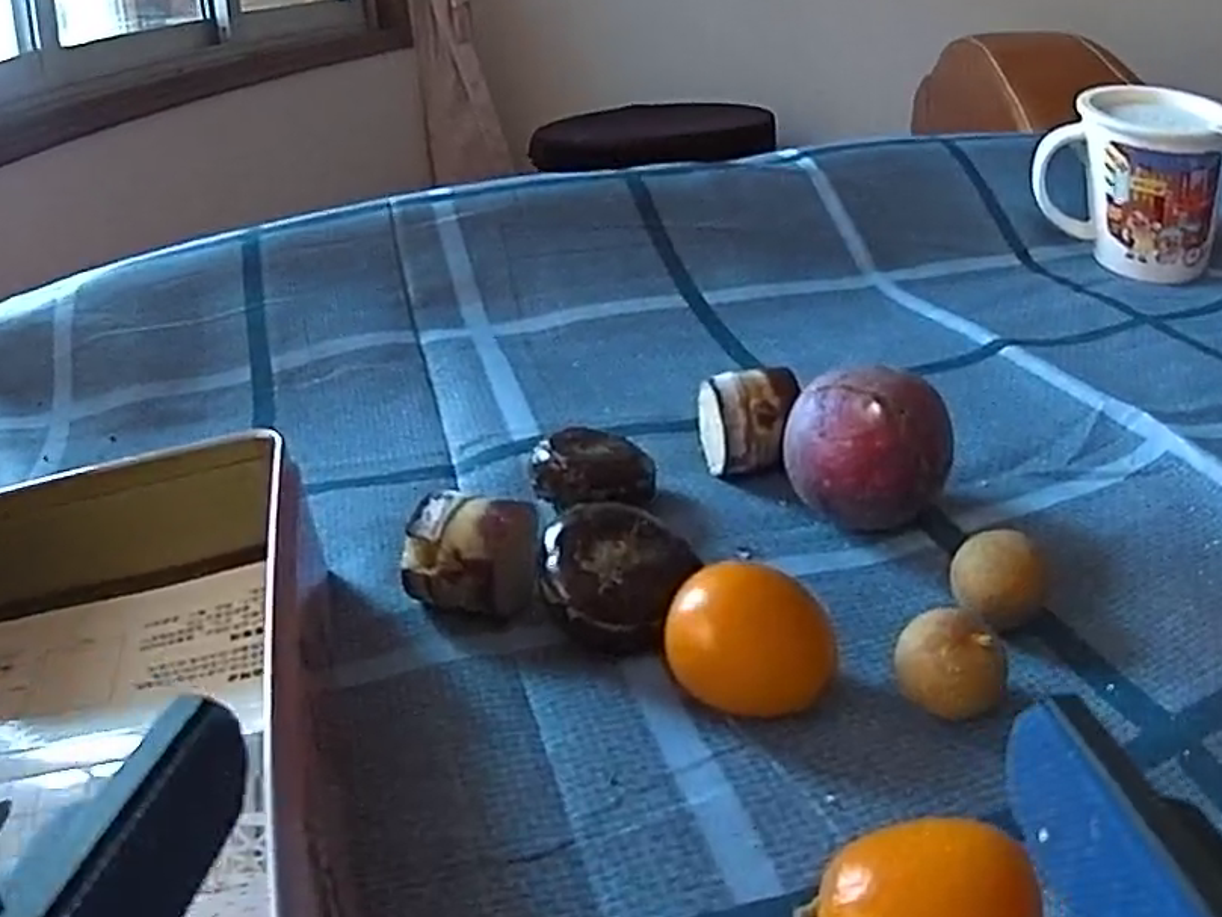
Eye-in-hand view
Picture a shutter sliding up over the image from the bottom. Which gets covered first: the small smooth orange @ (745, 629) or the printed mug @ (1157, 144)?
(A) the printed mug
(B) the small smooth orange

(B) the small smooth orange

Trimming the image upward from its lower edge, which of the printed mug @ (1157, 144) or the small smooth orange @ (745, 629) is the last to be trimmed off?
(A) the small smooth orange
(B) the printed mug

(B) the printed mug

Picture this frame reflected across its horizontal center line. On which side of the small smooth orange @ (745, 629), left or right, does the printed mug @ (1157, 144) land?
(A) left
(B) right

(B) right

Sweeping your gaze from the left side of the picture, which of the printed mug @ (1157, 144) or the small smooth orange @ (745, 629) would you notice later?
(A) the printed mug
(B) the small smooth orange

(A) the printed mug

